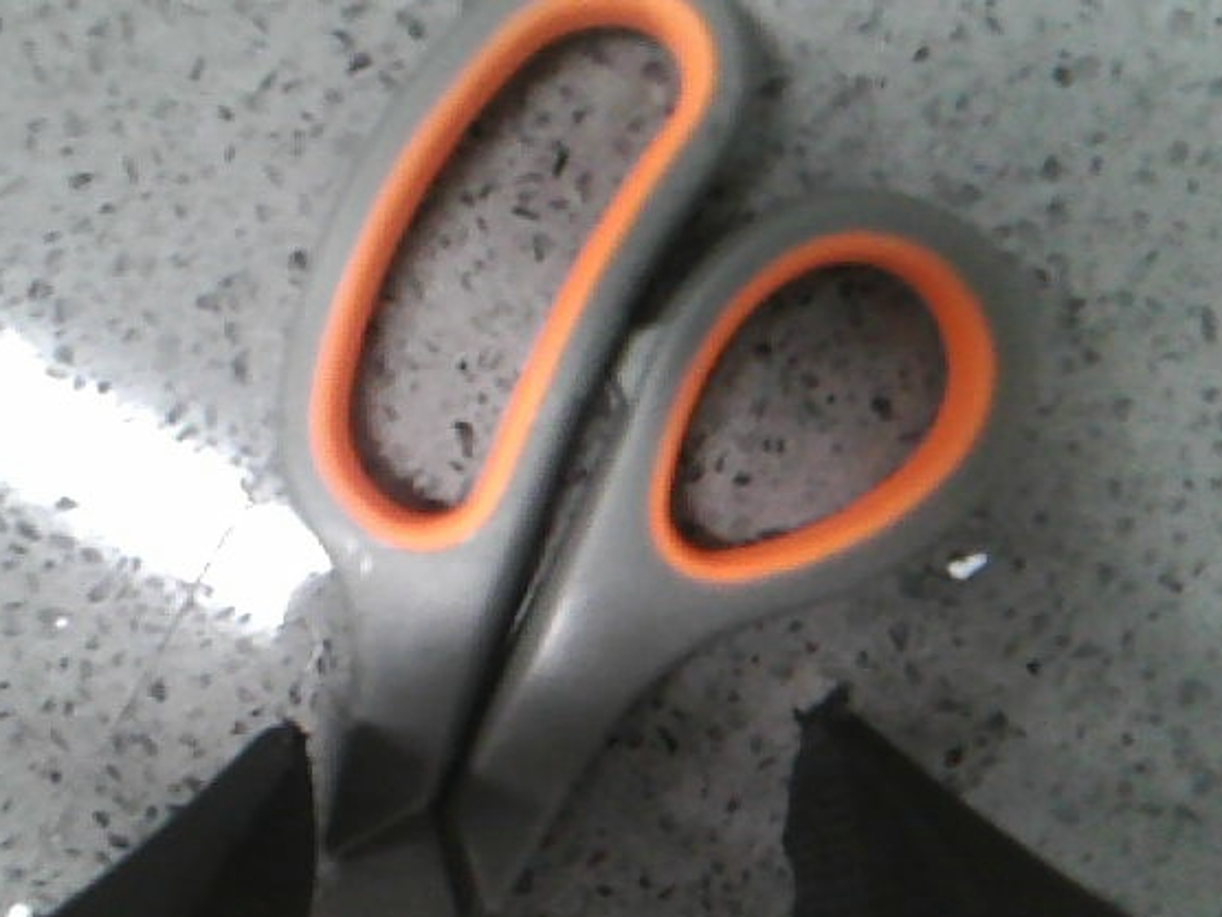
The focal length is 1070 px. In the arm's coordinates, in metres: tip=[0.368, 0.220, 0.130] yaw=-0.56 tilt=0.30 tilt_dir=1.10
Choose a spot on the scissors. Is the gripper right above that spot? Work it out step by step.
Scissors: pixel (495, 680)
Spot straight below the gripper: (567, 781)
Gap right in the image ≈ -0.008 m
Gap up in the image ≈ 0.011 m
Image right, in the arm's axes = (cos(yaw), sin(yaw)) = (cos(-0.56), sin(-0.56)) = (0.847, -0.531)
Image up, in the arm's axes = (-sin(yaw), cos(yaw)) = (0.531, 0.847)
Move = gap right × image right + gap up × image up = -0.008 × (0.847, -0.531) + 0.011 × (0.531, 0.847) = (-0.001, 0.014) m
Goal = tip + move = (0.368, 0.220) + (-0.001, 0.014) = (0.367, 0.234) m
Length of the move = √((-0.001)² + 0.014²) = 0.014 m
Lined up (within 0.02 m)? 0.014 < 0.02, so yes
